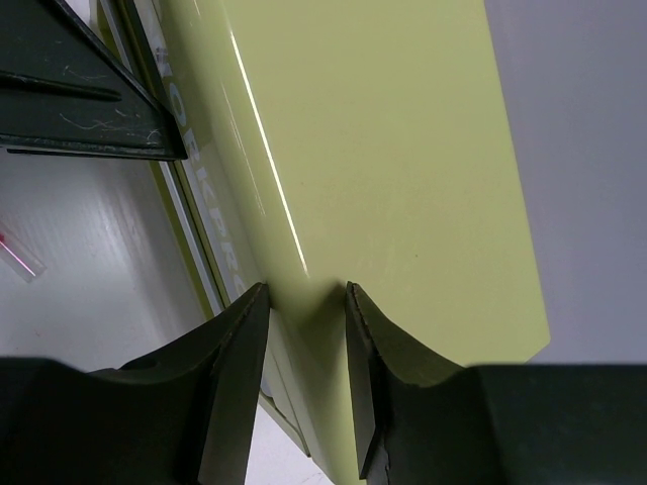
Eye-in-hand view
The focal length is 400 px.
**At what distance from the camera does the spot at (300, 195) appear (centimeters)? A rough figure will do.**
14

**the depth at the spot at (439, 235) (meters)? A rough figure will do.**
0.17

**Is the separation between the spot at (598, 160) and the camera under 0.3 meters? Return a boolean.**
False

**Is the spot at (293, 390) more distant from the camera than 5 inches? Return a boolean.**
True

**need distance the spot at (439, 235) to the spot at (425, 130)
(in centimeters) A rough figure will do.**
4

